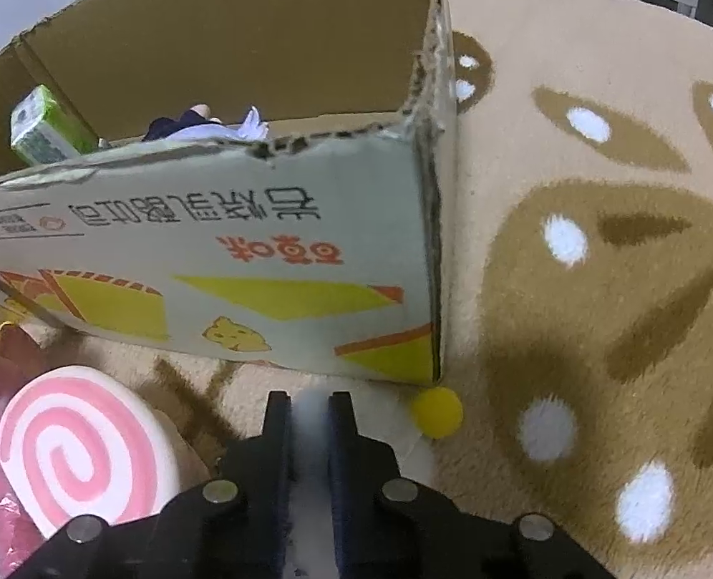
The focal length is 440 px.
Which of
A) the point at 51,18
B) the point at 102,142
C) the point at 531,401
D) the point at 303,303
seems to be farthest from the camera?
the point at 102,142

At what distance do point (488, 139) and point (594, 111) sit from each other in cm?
7.3

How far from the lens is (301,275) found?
0.092m

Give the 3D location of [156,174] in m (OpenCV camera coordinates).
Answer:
(-0.033, -0.020, 0.067)

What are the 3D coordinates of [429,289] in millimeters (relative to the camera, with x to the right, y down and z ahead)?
(15, 0, 91)

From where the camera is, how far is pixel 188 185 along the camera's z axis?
69 mm

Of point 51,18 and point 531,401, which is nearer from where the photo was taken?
point 531,401

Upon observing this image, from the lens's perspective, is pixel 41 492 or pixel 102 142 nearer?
pixel 41 492

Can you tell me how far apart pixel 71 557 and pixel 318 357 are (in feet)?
0.317

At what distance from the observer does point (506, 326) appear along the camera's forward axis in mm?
154

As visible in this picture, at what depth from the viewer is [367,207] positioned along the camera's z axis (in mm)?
69

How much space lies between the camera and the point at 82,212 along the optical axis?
8.0cm

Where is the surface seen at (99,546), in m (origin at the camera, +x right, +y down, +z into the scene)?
(-0.042, 0.044, 0.056)

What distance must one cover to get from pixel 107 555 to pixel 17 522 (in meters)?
0.085

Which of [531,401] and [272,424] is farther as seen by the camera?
[531,401]

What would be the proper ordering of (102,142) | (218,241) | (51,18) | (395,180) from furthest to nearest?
(102,142), (51,18), (218,241), (395,180)

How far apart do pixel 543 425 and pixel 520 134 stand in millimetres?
140

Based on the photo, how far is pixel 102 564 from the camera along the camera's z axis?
0.055 meters

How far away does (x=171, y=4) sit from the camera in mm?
166

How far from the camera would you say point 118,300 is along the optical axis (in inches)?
5.03

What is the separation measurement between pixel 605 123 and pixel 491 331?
5.58 inches

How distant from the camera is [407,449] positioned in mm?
139

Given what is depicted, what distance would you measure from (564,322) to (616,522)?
74 mm
